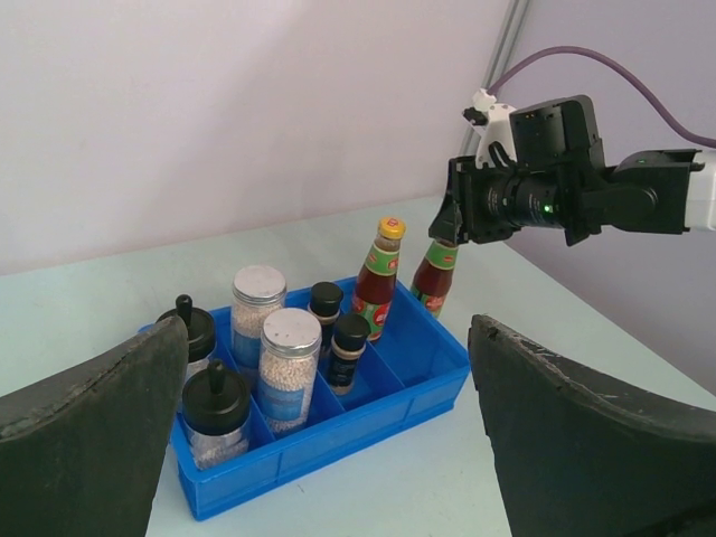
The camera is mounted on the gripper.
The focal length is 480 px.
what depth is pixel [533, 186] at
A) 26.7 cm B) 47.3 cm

B) 47.3 cm

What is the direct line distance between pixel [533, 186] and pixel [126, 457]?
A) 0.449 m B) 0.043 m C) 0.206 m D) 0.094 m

A) 0.449 m

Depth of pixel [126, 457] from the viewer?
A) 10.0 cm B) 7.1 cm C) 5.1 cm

A) 10.0 cm

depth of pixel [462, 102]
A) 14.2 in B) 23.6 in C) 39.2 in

C) 39.2 in

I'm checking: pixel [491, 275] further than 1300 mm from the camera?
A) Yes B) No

B) No

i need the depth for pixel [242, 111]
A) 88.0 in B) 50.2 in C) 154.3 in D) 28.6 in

D) 28.6 in

